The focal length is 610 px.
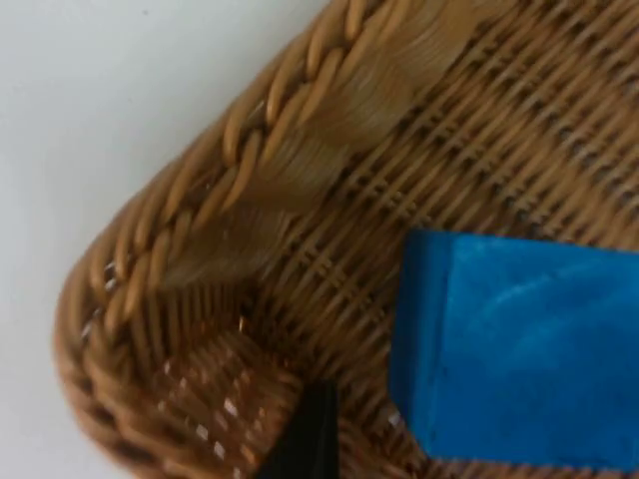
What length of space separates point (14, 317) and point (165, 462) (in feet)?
0.293

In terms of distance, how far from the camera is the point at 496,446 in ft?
0.419

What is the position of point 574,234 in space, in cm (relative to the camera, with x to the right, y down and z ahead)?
(7.3, -0.5, 18.1)

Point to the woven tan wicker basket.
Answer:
(180, 259)

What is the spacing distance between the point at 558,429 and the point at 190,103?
13.3 centimetres

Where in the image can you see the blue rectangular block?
[519, 349]

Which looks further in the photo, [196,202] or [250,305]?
[250,305]

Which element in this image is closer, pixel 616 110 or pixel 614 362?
pixel 614 362

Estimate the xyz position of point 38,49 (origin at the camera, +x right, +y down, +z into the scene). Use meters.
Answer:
(-0.084, -0.059, 0.182)

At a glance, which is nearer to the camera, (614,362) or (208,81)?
(614,362)

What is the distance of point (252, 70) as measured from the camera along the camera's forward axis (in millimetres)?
184

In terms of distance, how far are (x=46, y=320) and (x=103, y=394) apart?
0.250 feet

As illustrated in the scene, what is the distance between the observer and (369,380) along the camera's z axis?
0.177 metres

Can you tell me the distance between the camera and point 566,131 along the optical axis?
0.589ft

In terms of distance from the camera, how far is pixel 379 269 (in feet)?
0.575

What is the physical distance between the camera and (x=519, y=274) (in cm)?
12.6

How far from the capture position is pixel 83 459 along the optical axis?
19.4cm

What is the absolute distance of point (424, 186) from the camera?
17.5cm

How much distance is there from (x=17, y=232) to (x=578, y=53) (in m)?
0.174
